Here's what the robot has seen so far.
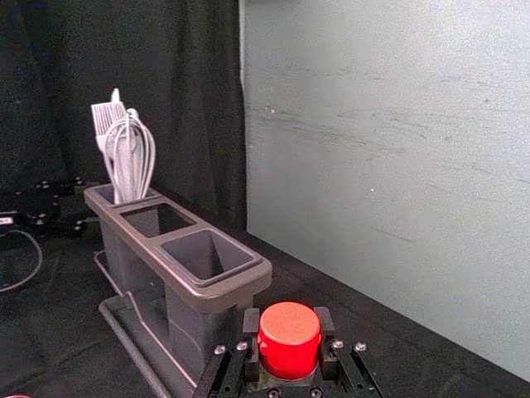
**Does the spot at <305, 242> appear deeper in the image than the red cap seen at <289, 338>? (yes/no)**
Yes

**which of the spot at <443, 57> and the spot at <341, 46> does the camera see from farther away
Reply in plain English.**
That would be the spot at <341, 46>.

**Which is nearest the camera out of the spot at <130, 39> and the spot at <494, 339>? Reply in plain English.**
Pretty sure it's the spot at <494, 339>.

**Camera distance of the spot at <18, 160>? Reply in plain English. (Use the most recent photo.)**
Somewhere near 73.8 centimetres.

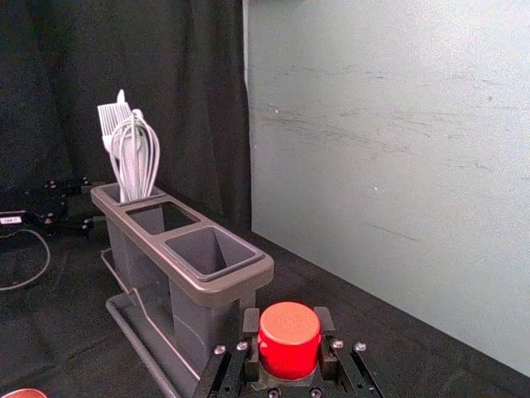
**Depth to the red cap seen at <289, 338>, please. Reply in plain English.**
Around 13.3 centimetres.

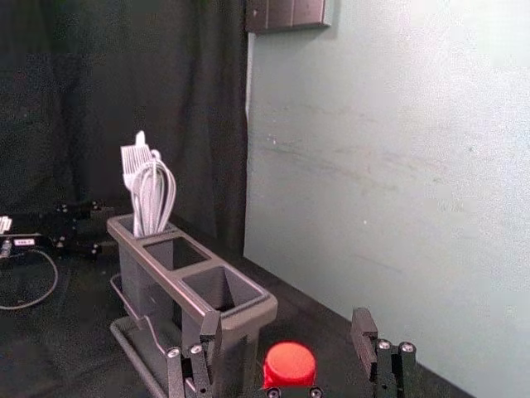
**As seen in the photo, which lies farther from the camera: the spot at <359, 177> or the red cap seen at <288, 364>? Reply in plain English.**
The more distant is the spot at <359, 177>.

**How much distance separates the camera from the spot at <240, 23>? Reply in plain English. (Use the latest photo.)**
The spot at <240, 23> sits about 89.5 centimetres away.

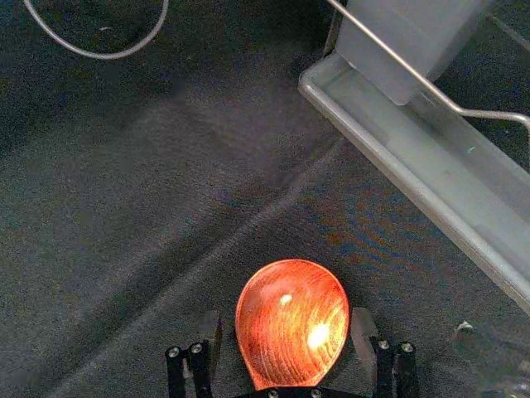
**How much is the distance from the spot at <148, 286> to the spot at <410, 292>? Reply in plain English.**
Just about 16.9 centimetres.

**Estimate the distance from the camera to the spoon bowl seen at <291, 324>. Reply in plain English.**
Approximately 18.1 centimetres.

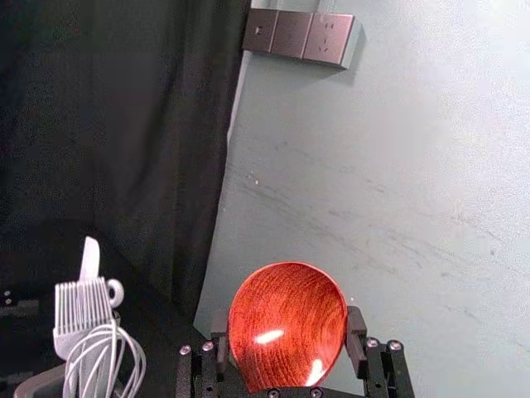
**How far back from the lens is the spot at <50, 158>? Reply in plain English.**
Maybe 68.0 centimetres.

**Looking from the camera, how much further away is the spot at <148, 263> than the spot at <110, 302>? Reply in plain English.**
About 68.6 centimetres.

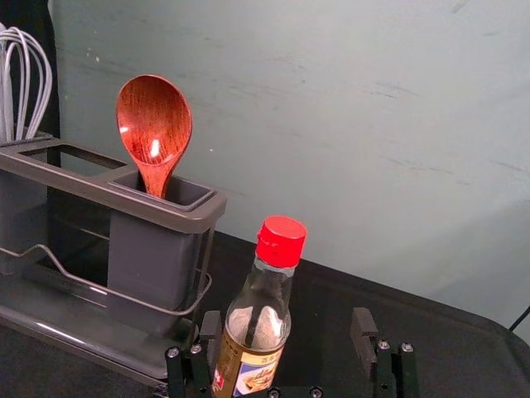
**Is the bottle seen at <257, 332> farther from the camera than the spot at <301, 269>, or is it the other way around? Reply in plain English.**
The spot at <301, 269> is the more distant one.

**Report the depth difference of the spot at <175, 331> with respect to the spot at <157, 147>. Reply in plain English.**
Close to 3.9 centimetres.

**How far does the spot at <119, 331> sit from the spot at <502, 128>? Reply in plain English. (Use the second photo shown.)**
About 64.3 centimetres apart.

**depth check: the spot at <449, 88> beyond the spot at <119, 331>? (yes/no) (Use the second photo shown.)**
Yes

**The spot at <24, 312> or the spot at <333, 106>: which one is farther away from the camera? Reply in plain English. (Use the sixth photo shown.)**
Looks like the spot at <333, 106>.

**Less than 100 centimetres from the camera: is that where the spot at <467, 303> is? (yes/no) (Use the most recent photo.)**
Yes

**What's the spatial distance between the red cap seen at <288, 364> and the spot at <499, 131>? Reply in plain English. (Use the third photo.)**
I get 57.7 centimetres.

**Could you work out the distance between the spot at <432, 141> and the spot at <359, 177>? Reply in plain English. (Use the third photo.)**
That's roughly 18.0 centimetres.

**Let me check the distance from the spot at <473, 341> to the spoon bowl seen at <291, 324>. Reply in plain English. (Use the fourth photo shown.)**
Estimated: 11.9 centimetres.

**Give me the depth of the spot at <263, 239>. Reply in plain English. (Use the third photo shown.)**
The depth is 105.0 centimetres.

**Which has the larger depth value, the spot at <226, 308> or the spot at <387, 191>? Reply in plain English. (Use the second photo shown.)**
The spot at <387, 191> is deeper.

